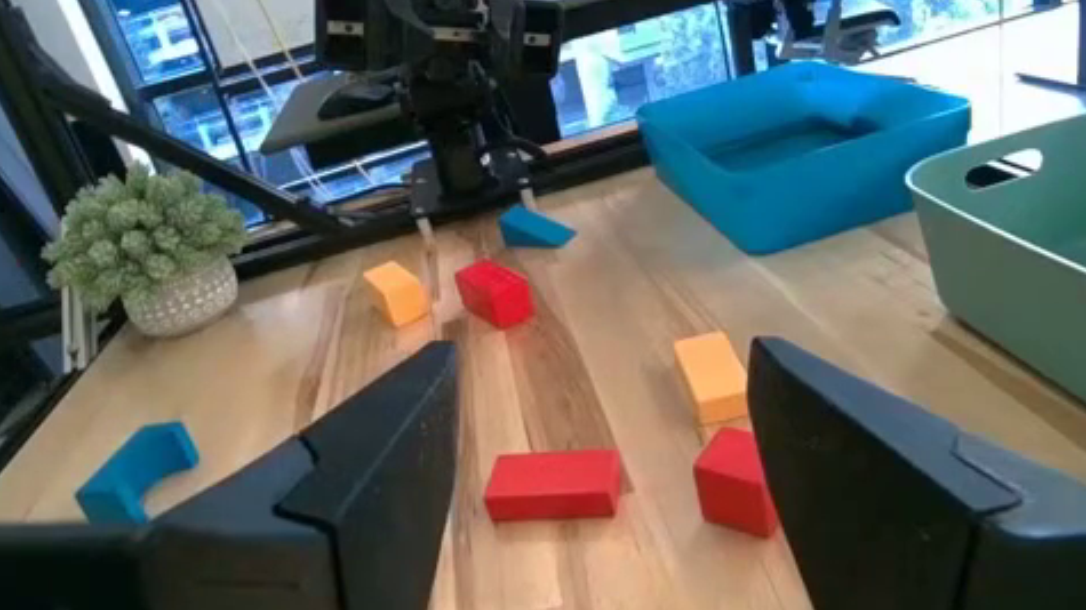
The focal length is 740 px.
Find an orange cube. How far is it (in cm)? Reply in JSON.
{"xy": [398, 295], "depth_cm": 55.7}
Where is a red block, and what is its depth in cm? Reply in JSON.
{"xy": [556, 483], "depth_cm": 33.9}
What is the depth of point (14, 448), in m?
0.53
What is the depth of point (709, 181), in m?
0.55
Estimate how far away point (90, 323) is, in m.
0.64
